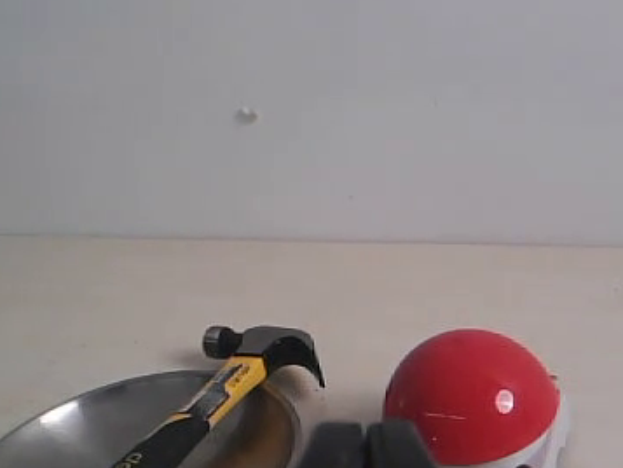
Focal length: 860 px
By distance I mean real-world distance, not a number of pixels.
Straight-line distance, the point at (344,184) to the point at (538,217): 0.174 m.
A straight line from the point at (123,131) to the point at (342,203) would be 0.232 m long.
The estimated depth of the point at (342,203) from the camera is 0.782 m.
Measured from the camera, the point at (538,217) is 0.709 m away.
Seen from the camera, of the point at (58,379) and the point at (508,379) the further one is the point at (58,379).
Relative to the camera, the point at (123,131) sits at a depth of 0.849 m.
From the look of it, the point at (412,444) is 0.105 m from the camera.
